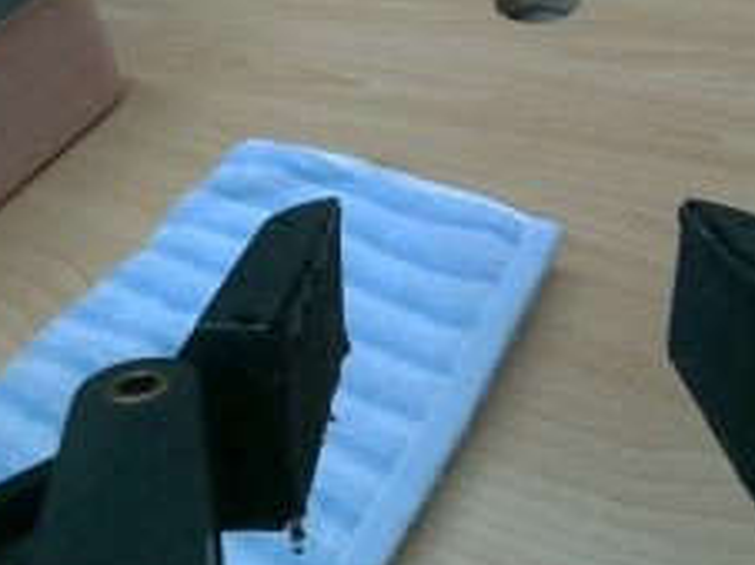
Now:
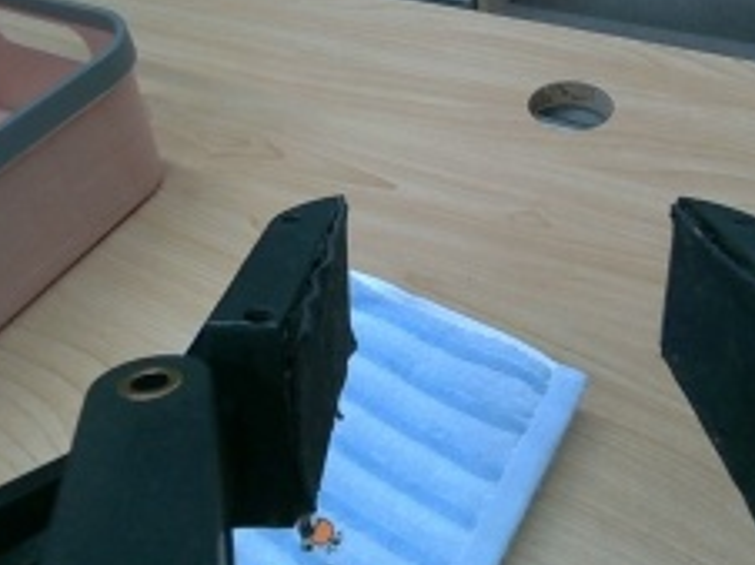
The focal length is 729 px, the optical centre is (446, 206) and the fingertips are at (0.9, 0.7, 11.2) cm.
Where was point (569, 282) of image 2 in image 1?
[541, 156]
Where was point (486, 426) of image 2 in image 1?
[459, 280]
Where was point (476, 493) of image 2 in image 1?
[453, 343]
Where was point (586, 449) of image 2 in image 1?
[561, 301]
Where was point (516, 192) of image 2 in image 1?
[484, 80]
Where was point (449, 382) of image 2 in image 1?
[420, 245]
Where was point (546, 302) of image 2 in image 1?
[518, 175]
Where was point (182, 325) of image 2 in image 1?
[148, 223]
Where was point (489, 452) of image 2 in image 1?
[464, 304]
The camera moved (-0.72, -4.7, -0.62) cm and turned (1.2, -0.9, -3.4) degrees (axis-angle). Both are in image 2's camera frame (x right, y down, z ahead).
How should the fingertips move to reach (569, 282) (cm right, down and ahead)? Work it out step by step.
Match in image 1: (541, 156)
Lens distortion: small
Without the rotation = (541, 156) rotated by (-1.2, 0.9, 3.4) degrees = (555, 177)
Shift in y = 177 - 282 = -105 px
Pixels from centre = 177 - 206 = -29 px
Depth = (focal length * move down - pixels from centre * move ahead) / shift = (729 * (-4.7) - (-29) * (-0.62)) / (-105) = (-3426.3 - 17.98) / (-105) = -3444.28 / (-105) = 32.8 cm
Right of the camera = (x - centre x) * depth / focal length = (569 - 446) * 32.8 / 729 = 5.5 cm
Down from the camera = (y - centre y) * depth / focal length = (282 - 206) * 32.8 / 729 = 3.4 cm
From the fingertips = (right, down, depth) - fingertips = (5.5, 3.4, 32.8) - (0.9, 0.7, 11.2) = (4.6, 2.7, 21.6) cm
Is that point where the fingertips would close? no
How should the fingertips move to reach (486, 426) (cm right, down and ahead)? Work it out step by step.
Match in image 1: (459, 280)
Lens distortion: small
Without the rotation = (459, 280) rotated by (-1.2, 0.9, 3.4) degrees = (466, 296)
Shift in y = 296 - 426 = -130 px
Pixels from centre = 296 - 206 = 90 px
Depth = (focal length * move down - pixels from centre * move ahead) / shift = (729 * (-4.7) - 90 * (-0.62)) / (-130) = (-3426.3 - (-55.8)) / (-130) = -3370.5 / (-130) = 25.9 cm
Right of the camera = (x - centre x) * depth / focal length = (486 - 446) * 25.9 / 729 = 1.4 cm
Down from the camera = (y - centre y) * depth / focal length = (426 - 206) * 25.9 / 729 = 7.8 cm
From the fingertips = (right, down, depth) - fingertips = (1.4, 7.8, 25.9) - (0.9, 0.7, 11.2) = (0.5, 7.1, 14.7) cm
Is that point where the fingertips would close? no
